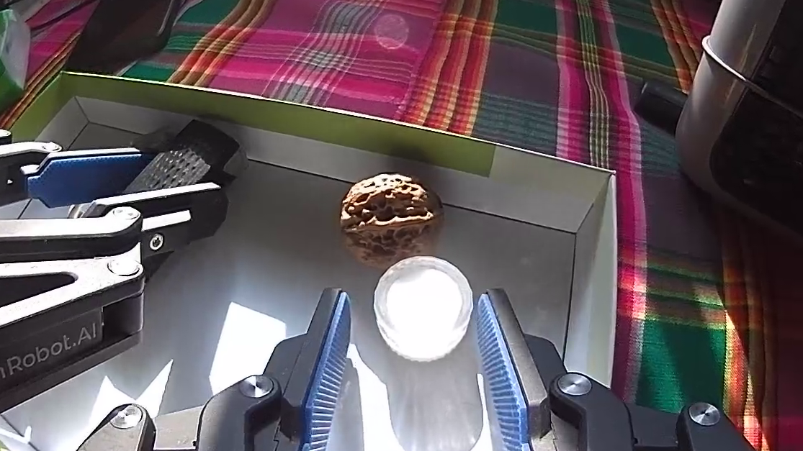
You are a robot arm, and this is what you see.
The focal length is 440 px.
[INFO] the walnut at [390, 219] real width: 0.030 m
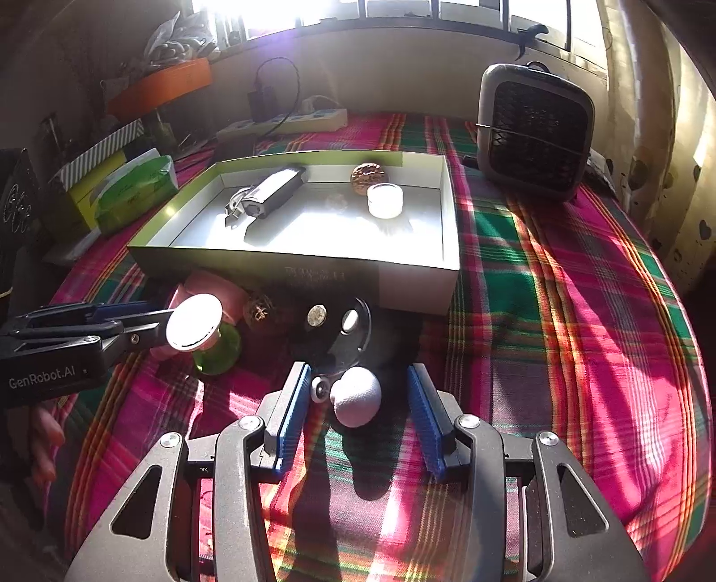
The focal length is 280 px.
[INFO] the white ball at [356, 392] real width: 0.022 m
